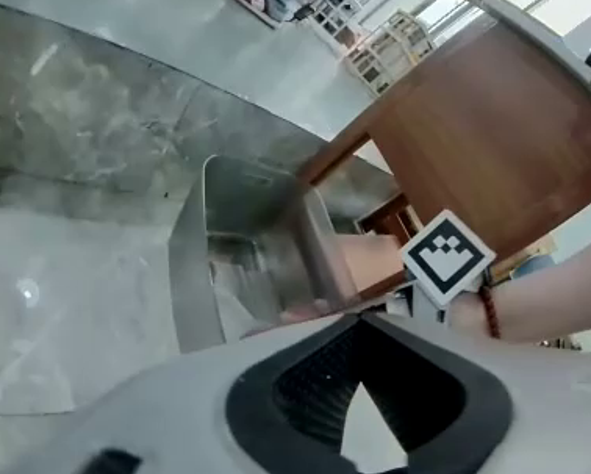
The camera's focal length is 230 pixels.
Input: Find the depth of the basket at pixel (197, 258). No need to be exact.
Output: 32 cm
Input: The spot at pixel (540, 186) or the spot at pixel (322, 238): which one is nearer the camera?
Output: The spot at pixel (540, 186)
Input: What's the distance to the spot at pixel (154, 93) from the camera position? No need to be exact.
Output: 30 cm
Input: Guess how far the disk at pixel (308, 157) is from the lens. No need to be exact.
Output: Not in view
